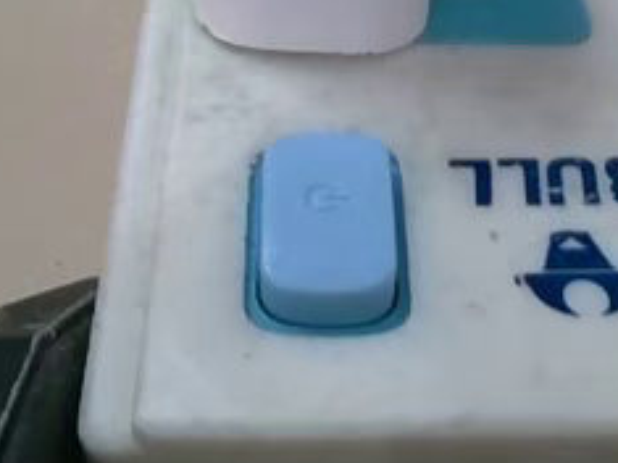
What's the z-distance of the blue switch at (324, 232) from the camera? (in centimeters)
8.0 cm.

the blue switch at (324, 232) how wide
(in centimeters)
1.2 cm.

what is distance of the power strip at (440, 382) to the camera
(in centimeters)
7.5 cm.

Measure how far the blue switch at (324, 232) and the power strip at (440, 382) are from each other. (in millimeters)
15 mm.

